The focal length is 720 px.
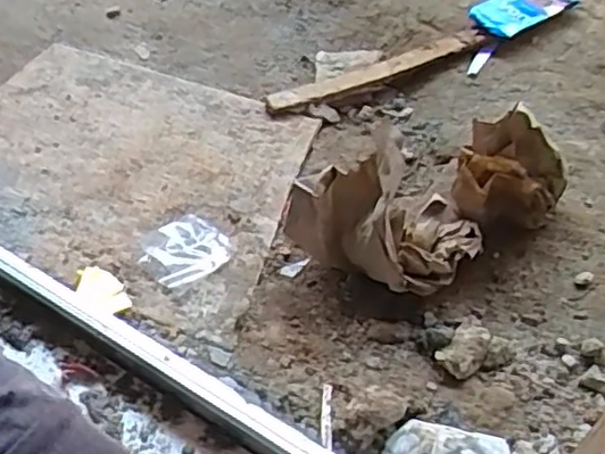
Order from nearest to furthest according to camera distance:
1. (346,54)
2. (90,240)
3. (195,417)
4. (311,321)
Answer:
(195,417), (311,321), (90,240), (346,54)

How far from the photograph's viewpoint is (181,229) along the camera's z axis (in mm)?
617

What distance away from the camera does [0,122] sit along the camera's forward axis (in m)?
0.741

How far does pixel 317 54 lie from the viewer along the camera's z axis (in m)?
0.818

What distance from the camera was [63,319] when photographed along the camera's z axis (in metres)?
0.482

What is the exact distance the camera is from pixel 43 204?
655mm

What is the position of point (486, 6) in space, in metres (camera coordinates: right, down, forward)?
(0.191, -0.230, 0.778)

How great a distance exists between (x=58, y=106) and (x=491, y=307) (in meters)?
0.485

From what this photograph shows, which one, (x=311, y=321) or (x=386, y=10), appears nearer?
(x=311, y=321)

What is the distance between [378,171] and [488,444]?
8.07 inches

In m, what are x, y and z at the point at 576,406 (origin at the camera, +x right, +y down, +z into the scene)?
(0.188, 0.124, 0.506)

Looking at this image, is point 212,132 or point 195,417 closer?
point 195,417

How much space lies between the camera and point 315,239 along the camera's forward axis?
0.570 metres

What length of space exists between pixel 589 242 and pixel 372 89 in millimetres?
278

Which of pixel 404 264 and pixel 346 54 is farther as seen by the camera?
pixel 346 54

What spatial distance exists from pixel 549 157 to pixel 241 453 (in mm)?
337

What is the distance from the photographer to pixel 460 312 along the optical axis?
0.568 m

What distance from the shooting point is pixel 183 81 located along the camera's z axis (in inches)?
31.25

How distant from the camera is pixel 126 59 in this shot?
819 millimetres

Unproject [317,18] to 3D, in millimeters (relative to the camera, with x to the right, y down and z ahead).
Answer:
(17, -243, 856)

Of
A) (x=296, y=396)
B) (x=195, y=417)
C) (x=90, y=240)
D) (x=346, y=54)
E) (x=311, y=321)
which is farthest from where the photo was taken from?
(x=346, y=54)

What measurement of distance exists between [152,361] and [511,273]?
0.298 m

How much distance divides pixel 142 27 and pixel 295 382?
1.743 feet
